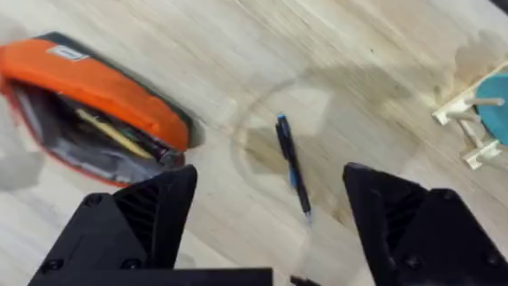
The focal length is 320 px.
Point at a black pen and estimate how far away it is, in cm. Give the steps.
Location: (282, 125)
Endpoints: (279, 115), (307, 222)
Size in the image = sqrt((307 - 279)^2 + (222 - 115)^2) = 111 px
True size ≈ 14.6 cm
Depth = focal length * true size / size in the image = 320 * 14.6 / 111 = 42.1 cm
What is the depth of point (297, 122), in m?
0.407
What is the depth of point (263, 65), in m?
0.399
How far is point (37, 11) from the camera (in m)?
0.405
